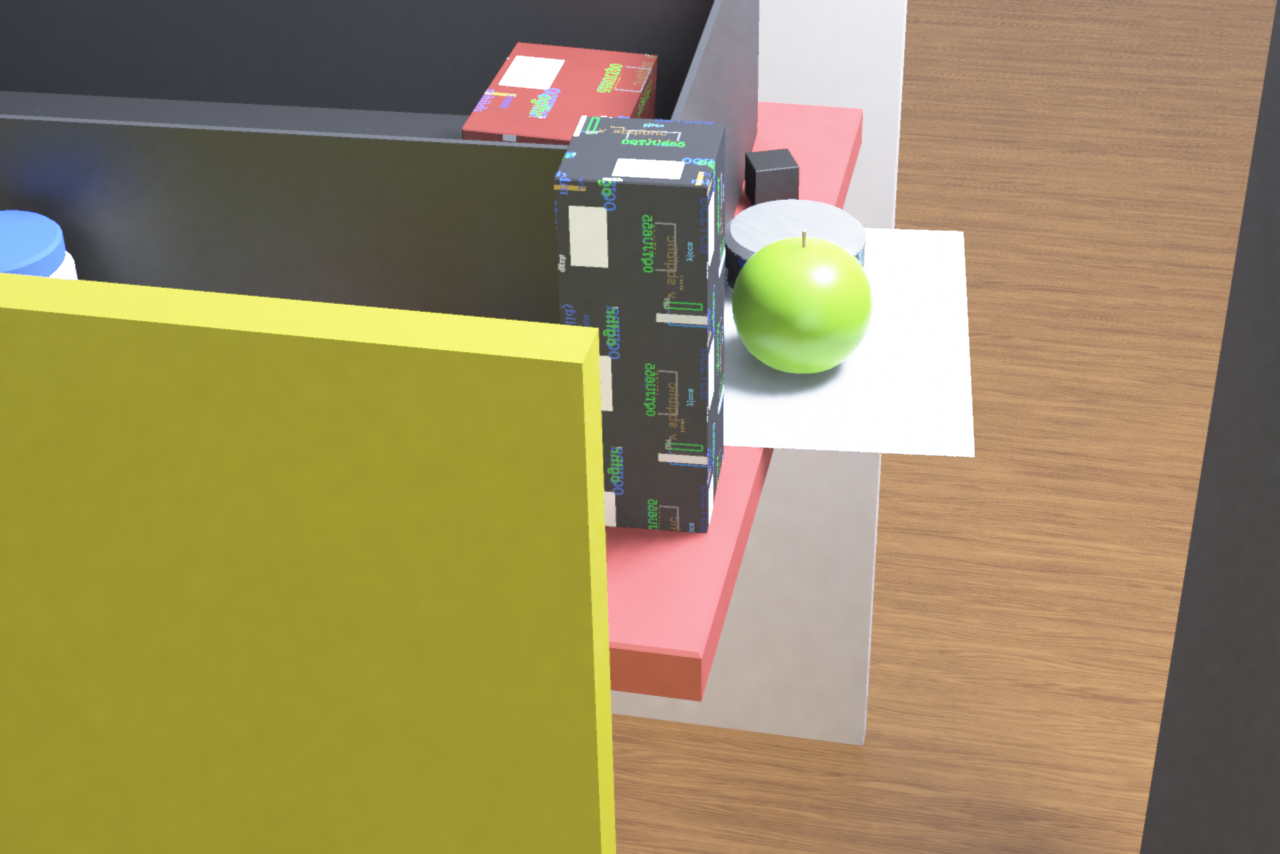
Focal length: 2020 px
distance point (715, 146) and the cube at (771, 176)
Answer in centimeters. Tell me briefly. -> approx 35.9 centimeters
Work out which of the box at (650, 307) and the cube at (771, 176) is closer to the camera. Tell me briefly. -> The box is the nearer one.
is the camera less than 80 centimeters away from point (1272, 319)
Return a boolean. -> false
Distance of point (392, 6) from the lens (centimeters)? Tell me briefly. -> Depth: 139.2 centimeters.
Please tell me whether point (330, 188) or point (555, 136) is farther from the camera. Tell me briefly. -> Point (555, 136) lies farther out.
